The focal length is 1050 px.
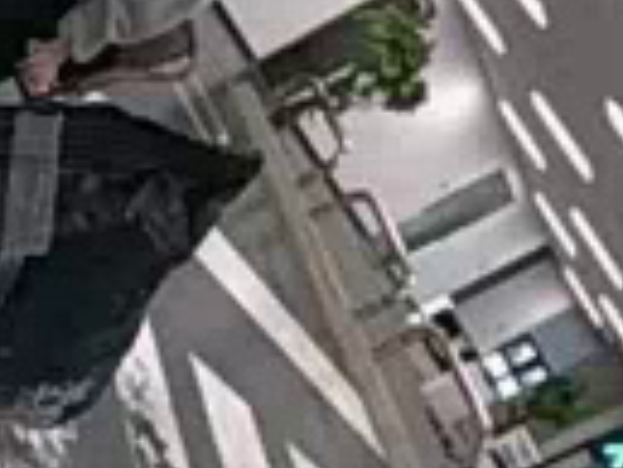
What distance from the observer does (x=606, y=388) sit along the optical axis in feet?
26.802

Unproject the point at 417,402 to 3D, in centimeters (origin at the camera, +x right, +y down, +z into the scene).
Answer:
(76.5, 122.2, 764.1)

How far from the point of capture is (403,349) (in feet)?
25.135

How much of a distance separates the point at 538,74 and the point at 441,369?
7.527 ft

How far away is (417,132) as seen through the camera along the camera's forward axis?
825.0 centimetres

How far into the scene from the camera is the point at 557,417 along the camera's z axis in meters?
8.006

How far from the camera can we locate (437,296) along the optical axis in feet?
27.051

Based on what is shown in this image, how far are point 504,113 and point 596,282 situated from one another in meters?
1.533

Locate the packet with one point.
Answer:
[94, 234]

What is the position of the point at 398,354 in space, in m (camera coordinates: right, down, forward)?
(0.626, 0.873, 7.649)

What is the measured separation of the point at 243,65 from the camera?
7.522 metres

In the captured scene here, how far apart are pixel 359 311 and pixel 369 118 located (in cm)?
149.3

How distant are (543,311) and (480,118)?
164.0 cm

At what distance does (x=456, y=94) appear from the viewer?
8.325 metres

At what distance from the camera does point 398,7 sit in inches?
301.10
